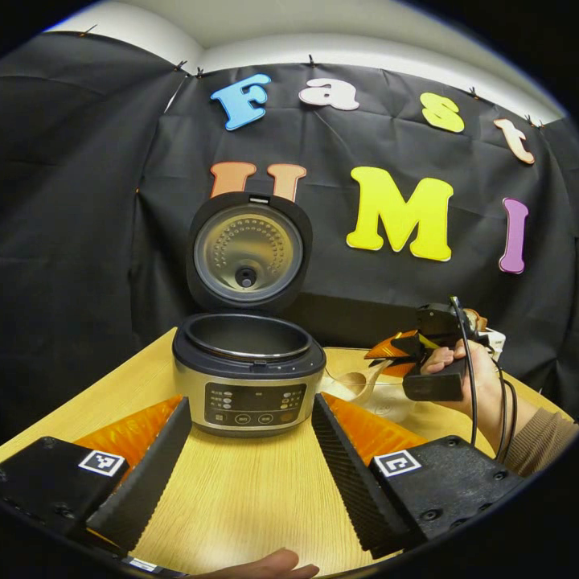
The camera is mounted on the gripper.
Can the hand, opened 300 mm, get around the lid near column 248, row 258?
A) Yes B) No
A)
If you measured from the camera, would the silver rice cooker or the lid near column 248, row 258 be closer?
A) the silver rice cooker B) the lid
A)
